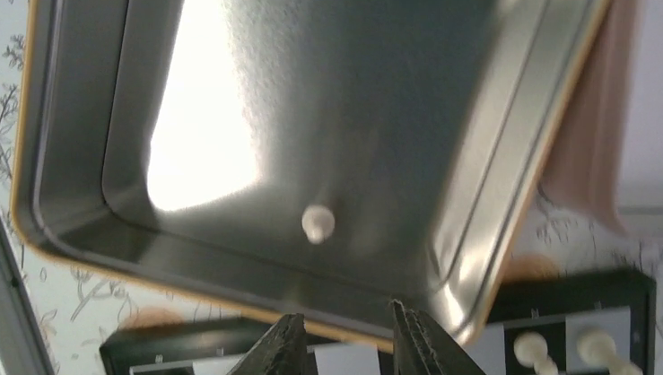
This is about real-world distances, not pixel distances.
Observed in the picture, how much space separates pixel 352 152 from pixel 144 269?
104mm

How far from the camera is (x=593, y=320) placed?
0.184 meters

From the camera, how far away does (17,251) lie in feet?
0.679

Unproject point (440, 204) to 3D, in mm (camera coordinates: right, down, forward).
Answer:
(55, 9, 191)

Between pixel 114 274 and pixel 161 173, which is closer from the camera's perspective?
pixel 114 274

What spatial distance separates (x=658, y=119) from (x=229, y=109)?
210mm

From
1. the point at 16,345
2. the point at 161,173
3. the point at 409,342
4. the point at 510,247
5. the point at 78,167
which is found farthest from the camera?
the point at 16,345

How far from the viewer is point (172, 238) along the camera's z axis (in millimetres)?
198

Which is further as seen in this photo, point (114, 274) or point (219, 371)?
point (219, 371)

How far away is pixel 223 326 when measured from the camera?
0.204 meters

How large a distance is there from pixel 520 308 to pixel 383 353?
7.2cm

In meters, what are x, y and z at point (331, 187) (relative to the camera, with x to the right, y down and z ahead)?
(0.000, 0.000, 0.192)

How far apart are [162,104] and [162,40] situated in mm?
29

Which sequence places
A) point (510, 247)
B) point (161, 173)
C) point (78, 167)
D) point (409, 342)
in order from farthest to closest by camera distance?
point (161, 173) → point (78, 167) → point (510, 247) → point (409, 342)

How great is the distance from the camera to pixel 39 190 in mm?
150

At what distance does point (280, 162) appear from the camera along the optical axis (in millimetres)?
191

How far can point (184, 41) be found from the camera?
0.599ft

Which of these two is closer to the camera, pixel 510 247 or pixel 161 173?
pixel 510 247

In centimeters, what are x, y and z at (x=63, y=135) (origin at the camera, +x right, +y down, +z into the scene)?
(-10.6, -2.0, 15.6)

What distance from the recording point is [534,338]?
0.606 feet

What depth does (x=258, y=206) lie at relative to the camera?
0.639ft

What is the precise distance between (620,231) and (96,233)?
221 millimetres

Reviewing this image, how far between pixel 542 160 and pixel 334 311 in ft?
0.336
